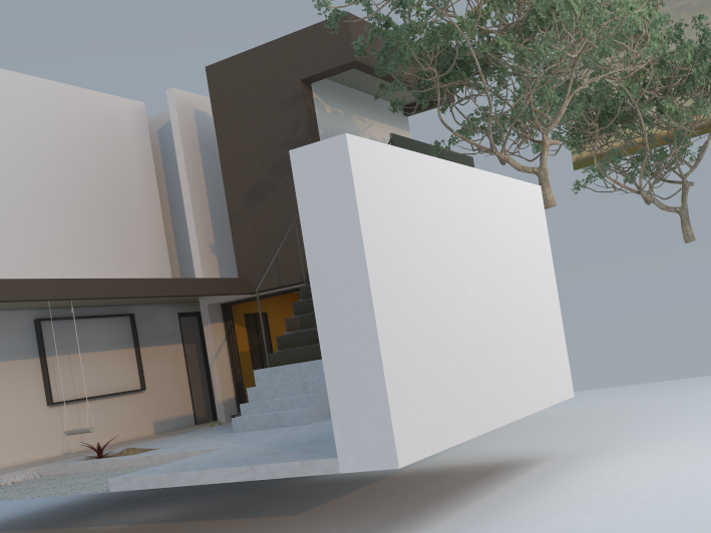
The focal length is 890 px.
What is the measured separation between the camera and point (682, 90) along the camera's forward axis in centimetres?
1849

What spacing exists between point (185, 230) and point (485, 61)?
673 cm

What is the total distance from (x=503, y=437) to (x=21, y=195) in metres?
7.90

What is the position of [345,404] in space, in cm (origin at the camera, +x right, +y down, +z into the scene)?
(-7, 98, 625)

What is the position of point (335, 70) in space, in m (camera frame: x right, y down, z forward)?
(-0.30, -2.94, 13.70)

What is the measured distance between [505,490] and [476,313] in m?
1.76

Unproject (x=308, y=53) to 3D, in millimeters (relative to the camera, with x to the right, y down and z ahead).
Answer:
(-712, -3207, 13786)

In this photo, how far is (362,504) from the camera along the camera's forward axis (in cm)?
856

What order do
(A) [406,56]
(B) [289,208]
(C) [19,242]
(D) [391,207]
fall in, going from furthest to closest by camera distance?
(B) [289,208] > (C) [19,242] > (A) [406,56] > (D) [391,207]

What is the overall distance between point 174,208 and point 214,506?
7800 mm

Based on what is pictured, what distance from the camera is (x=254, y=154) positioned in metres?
14.3

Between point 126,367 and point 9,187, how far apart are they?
10.9 feet

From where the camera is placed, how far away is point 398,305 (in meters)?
6.47

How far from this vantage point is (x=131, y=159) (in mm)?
15505

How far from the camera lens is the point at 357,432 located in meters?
6.19

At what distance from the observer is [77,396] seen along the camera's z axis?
13.4 m

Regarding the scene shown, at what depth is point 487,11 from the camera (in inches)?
449

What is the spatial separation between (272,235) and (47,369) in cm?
394

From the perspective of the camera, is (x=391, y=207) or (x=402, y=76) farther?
(x=402, y=76)

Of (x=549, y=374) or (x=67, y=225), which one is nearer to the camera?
(x=549, y=374)

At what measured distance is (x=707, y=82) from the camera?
17.1 m

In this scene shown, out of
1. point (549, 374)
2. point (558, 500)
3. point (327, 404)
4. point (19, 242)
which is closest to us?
point (558, 500)

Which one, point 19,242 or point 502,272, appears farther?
point 19,242
